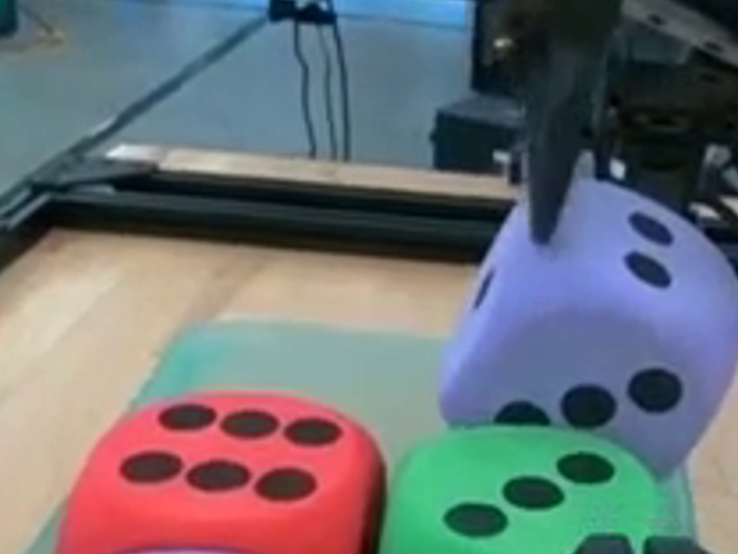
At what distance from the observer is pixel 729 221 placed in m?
0.714

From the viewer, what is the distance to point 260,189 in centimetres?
76.3

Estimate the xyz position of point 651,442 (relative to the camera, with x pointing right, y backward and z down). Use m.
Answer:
(0.089, -0.351, 0.052)

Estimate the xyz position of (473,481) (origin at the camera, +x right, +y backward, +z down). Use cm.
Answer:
(3.0, -31.9, 5.8)

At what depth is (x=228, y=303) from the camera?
0.639 metres

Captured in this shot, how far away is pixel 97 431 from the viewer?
0.512 meters

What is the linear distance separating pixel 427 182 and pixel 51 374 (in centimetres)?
33.6

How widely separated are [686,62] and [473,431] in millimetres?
136

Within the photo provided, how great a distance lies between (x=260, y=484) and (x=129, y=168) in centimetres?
49.1

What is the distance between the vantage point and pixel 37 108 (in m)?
3.943

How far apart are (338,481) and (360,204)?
0.439 meters

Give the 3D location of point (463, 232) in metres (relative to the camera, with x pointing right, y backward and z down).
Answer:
(0.060, -0.708, -0.026)

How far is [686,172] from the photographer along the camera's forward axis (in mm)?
692

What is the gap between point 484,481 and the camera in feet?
1.047

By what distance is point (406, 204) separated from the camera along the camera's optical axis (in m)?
0.751

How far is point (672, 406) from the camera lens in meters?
0.346
